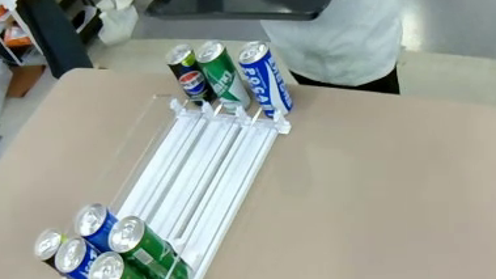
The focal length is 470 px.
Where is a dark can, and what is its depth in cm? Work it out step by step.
Position in the image: (181, 59)
Edges: (175, 48), (202, 100)
Span in the image = sqrt((202 - 175)**2 + (100 - 48)**2) = 59 px
True span ~ 10.5 cm
Depth = focal length * true span / span in the image = 470 * 10.5 / 59 = 83.6 cm
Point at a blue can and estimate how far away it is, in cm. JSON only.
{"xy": [94, 220], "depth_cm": 57.2}
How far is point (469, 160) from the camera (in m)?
0.640
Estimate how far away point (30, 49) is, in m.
3.156
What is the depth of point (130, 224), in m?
0.552
